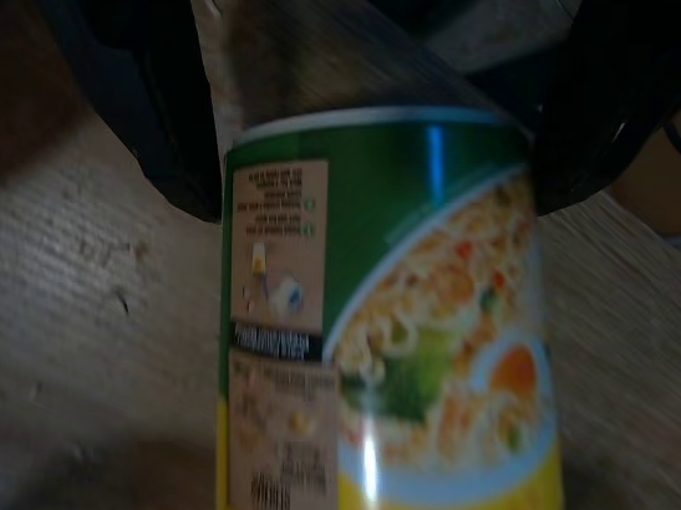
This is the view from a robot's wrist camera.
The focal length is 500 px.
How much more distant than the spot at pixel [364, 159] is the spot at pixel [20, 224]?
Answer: 4.1 cm
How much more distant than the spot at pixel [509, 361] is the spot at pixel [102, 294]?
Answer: 4.4 cm
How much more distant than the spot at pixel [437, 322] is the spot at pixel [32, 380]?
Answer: 4.9 cm
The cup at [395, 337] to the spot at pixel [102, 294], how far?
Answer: 8.8 cm
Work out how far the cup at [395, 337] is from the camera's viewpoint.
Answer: 8.1 cm
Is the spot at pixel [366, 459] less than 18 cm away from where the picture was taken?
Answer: Yes
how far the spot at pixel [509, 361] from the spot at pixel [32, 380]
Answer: 12.3 cm
